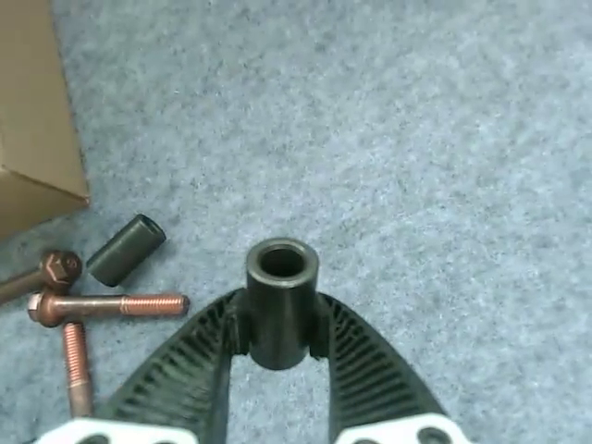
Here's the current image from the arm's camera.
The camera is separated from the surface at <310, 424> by 0.180 m.
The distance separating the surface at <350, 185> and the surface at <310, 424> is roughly 0.108 m.
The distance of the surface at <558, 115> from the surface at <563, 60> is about 0.028 m.
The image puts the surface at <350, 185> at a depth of 0.199 m.
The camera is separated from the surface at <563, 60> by 0.195 m.
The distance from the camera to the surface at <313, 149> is 0.206 m.
